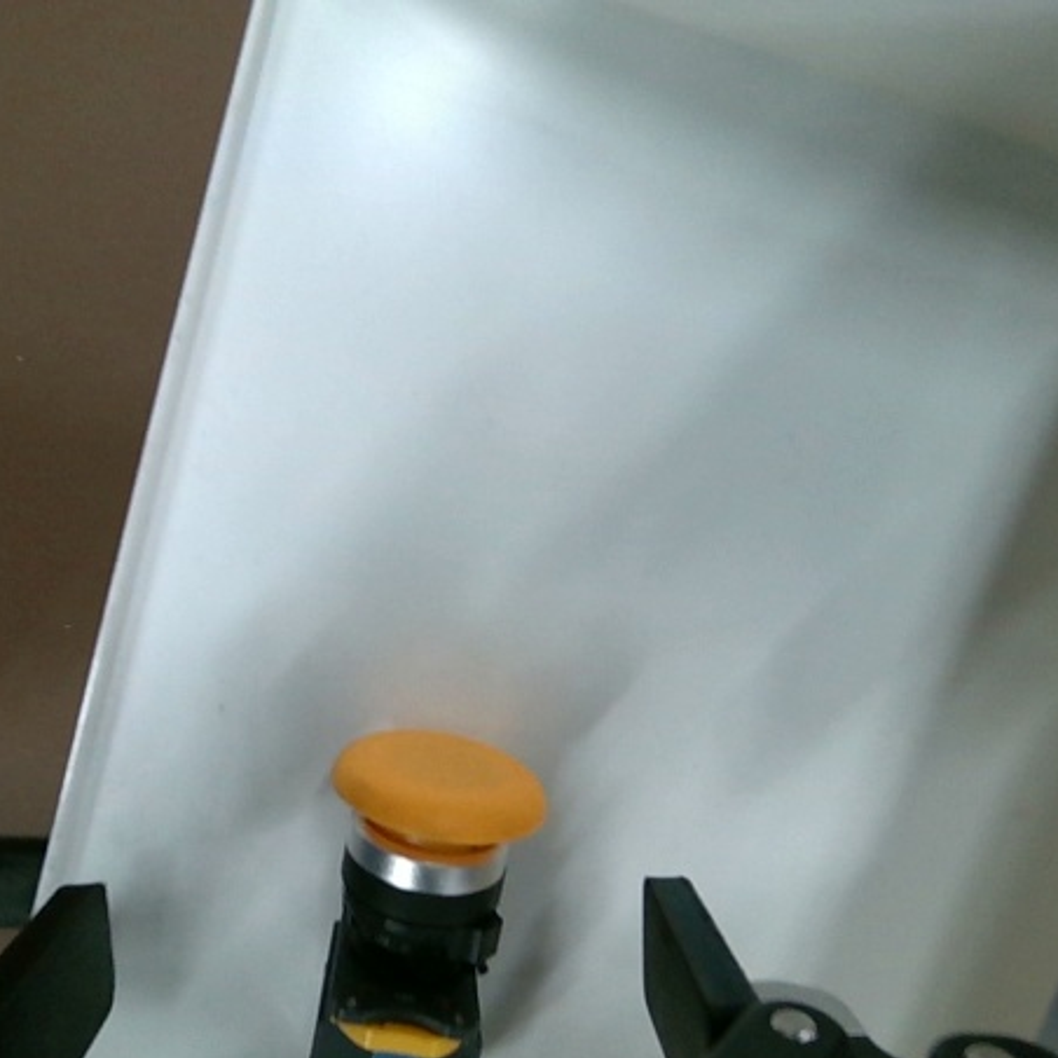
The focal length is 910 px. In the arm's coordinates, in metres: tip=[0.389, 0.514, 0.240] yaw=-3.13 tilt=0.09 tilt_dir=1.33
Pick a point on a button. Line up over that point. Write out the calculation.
Button: at (431, 808)
Going straight down, the gripper lands at: (376, 892)
Error right in the image ~ 0.010 m
Error up in the image ~ 0.016 m
Image right, in the arm's axes = (cos(yaw), sin(yaw)) = (cos(-3.13), sin(-3.13)) = (-1.000, -0.012)
Image up, in the arm's axes = (-sin(yaw), cos(yaw)) = (0.012, -1.000)
Move = error right * image right + error up * image up = 0.010 * (-1.000, -0.012) + 0.016 * (0.012, -1.000) = (-0.010, -0.016) m
Goal = tip + move = (0.389, 0.514) + (-0.010, -0.016) = (0.379, 0.498) m
Length of the move = sqrt((-0.010)**2 + (-0.016)**2) = 0.019 m
Already lined up (within 0.02 m)? 0.019 < 0.02, so yes
